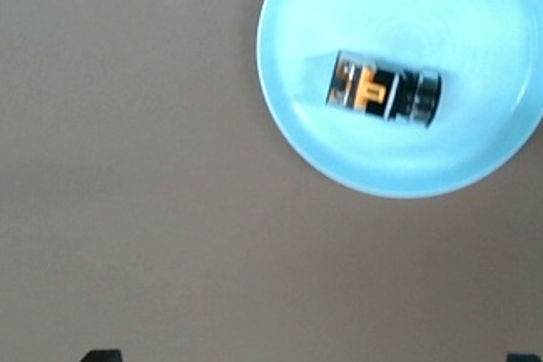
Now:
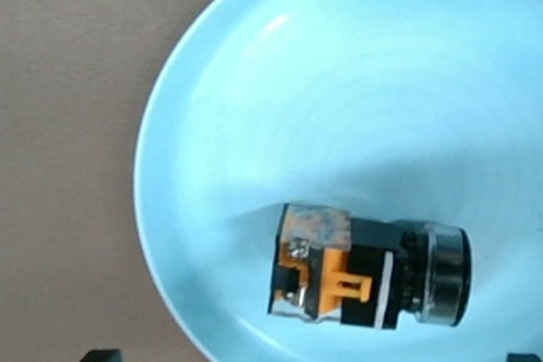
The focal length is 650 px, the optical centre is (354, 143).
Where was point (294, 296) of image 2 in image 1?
[342, 95]
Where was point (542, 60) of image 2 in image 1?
out of view
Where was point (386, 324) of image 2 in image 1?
[390, 117]
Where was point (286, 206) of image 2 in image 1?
[340, 51]
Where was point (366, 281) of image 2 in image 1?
[382, 89]
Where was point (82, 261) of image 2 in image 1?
[213, 74]
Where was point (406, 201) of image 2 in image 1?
[409, 58]
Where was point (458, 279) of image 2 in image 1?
[432, 99]
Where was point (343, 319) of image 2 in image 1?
[367, 111]
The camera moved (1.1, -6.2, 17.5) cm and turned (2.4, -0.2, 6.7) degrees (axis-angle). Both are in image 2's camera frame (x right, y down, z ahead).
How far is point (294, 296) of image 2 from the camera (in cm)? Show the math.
In image 1: (342, 95)
Lens distortion: small
With the camera's turn undone = (342, 95) rotated by (-2.4, 0.2, -6.7) degrees = (340, 124)
Parallax in y = 124 - 296 = -172 px
Pixels from centre = 124 - 143 = -19 px
Depth = (focal length × move down - pixels from centre × move ahead) / parallax = (650 × (-6.2) - (-19) × 17.5) / (-172) = (-4030 - (-332.5)) / (-172) = -3697.5 / (-172) = 21.5 cm
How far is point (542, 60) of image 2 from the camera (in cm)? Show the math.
In image 1: out of view, so can't triangulate
Estimated depth ≈ 22.1 cm
